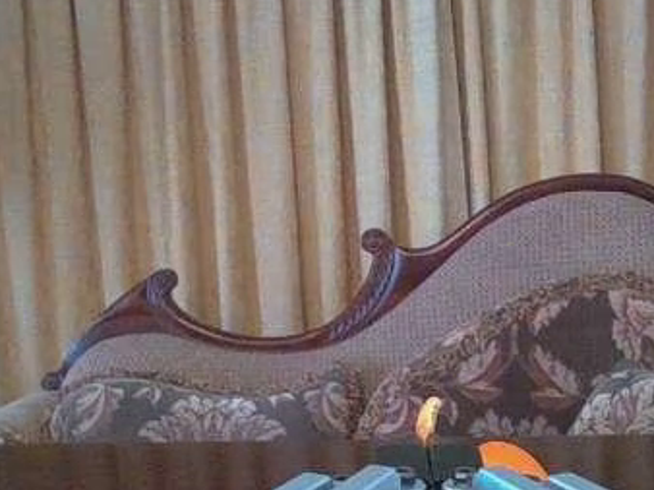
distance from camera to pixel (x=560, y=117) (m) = 2.34
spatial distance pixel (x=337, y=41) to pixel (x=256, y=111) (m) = 0.34
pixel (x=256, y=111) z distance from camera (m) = 2.46
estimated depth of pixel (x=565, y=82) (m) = 2.32
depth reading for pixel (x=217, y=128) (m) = 2.48
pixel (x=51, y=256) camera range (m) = 2.64
